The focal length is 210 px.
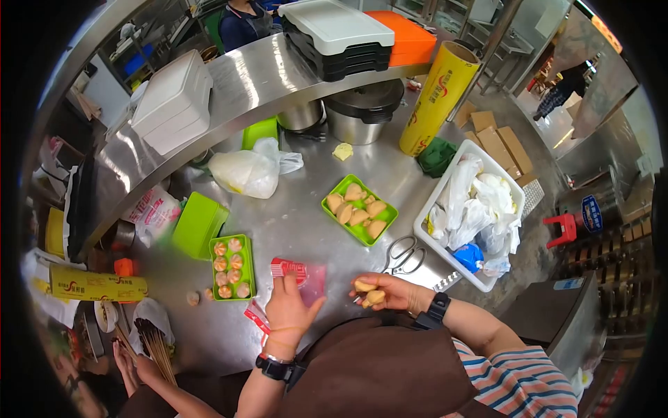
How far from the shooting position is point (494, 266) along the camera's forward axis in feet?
1.399

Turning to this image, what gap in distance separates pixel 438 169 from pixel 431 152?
0.057 m

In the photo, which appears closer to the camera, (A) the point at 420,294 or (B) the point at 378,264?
(A) the point at 420,294

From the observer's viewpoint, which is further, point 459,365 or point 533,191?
point 533,191

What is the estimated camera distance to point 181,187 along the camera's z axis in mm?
572

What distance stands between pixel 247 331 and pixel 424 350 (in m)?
0.456

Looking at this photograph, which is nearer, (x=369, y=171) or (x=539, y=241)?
(x=369, y=171)

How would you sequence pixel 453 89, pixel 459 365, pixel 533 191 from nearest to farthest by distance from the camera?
pixel 459 365
pixel 453 89
pixel 533 191

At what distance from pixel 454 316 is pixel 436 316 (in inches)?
1.51

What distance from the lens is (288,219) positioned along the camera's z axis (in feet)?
1.799

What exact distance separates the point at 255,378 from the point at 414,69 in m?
0.724

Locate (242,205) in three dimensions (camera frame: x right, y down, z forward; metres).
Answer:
(-0.287, -0.044, 0.553)

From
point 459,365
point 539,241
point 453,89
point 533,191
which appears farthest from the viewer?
point 533,191

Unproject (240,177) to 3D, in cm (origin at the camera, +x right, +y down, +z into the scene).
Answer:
(-25.3, -10.6, 47.2)

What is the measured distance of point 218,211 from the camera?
496 millimetres

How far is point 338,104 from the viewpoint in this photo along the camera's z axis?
1.499 feet

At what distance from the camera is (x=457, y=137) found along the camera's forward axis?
0.664 metres

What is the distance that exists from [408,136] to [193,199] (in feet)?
2.087

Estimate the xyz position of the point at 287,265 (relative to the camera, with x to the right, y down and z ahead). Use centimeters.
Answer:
(-13.2, 10.3, 47.8)

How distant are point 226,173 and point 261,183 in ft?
0.339

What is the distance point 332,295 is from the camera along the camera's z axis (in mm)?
517

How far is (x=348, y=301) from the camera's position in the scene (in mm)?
513

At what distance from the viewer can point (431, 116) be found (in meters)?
0.437
